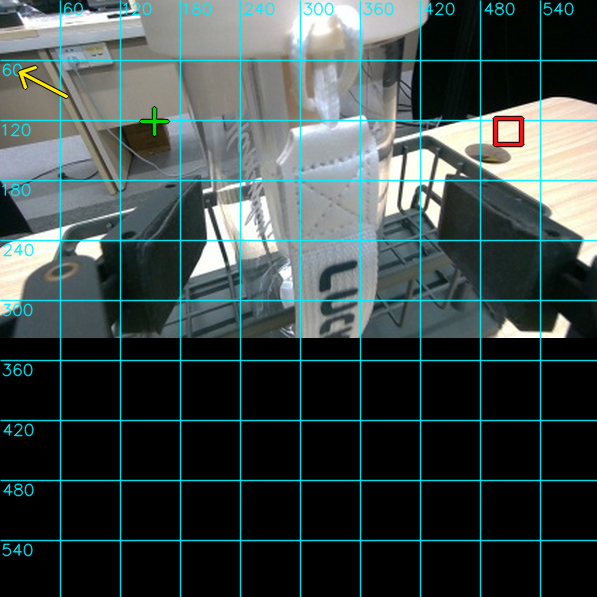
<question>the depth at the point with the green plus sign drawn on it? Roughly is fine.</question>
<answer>around 174 centimetres</answer>
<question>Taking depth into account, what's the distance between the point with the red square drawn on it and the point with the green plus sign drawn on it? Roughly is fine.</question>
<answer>around 175 centimetres</answer>
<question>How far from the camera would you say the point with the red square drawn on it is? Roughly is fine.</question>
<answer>around 42 centimetres</answer>
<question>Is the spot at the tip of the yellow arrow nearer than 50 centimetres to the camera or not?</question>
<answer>no</answer>
